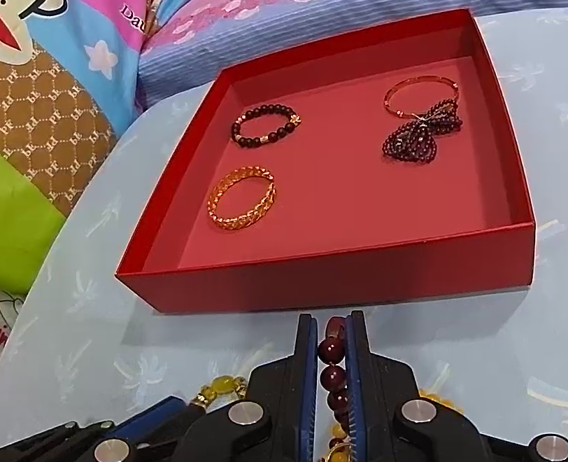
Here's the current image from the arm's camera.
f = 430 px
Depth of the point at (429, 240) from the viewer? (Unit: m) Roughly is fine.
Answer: 0.18
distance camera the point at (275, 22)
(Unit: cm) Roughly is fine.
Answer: 49
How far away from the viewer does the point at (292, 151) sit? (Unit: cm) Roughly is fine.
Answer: 35
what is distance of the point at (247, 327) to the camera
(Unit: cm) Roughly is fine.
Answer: 26
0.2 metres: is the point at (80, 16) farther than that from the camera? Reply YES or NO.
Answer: YES
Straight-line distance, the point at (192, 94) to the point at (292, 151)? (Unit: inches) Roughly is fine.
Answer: 9
